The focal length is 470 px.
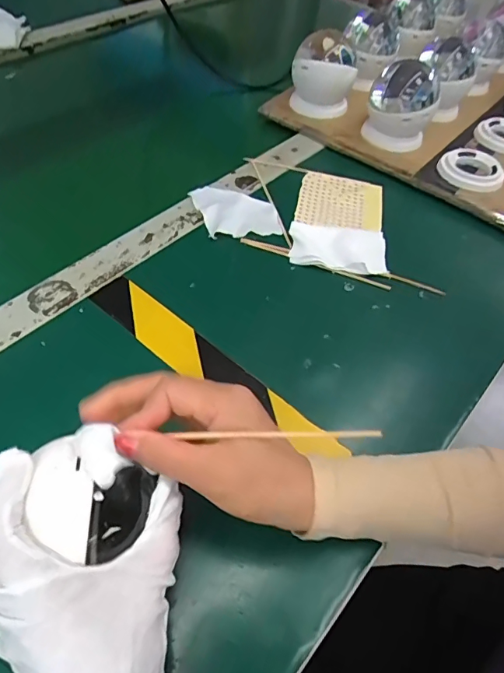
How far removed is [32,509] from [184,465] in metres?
0.073

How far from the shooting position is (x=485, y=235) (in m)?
0.502

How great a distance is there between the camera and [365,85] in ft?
2.269

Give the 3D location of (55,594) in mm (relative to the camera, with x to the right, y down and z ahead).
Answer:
(-85, 111, 195)

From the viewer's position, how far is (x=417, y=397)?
2.274 feet

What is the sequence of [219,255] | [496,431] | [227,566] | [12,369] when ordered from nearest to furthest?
1. [227,566]
2. [12,369]
3. [219,255]
4. [496,431]

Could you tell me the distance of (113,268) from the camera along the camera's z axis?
0.425 metres

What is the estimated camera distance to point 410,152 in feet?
1.932

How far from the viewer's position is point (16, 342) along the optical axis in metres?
0.365

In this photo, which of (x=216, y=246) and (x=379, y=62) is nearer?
(x=216, y=246)

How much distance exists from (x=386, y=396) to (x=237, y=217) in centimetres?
38.1

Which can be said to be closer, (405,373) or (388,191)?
(388,191)

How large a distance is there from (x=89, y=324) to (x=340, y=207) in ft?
0.966

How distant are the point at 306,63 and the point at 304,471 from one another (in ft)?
1.676

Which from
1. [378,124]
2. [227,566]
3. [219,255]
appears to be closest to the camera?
[227,566]

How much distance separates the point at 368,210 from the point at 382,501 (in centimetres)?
34.4

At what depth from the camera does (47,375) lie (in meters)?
0.347

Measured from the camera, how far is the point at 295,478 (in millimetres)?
242

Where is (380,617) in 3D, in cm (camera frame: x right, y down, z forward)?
(12.7, 27.8, 45.4)

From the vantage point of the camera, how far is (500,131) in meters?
0.626

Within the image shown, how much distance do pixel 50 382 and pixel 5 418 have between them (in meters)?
0.039

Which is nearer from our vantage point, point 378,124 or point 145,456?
point 145,456

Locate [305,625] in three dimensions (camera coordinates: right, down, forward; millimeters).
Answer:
(34, 186, 293)
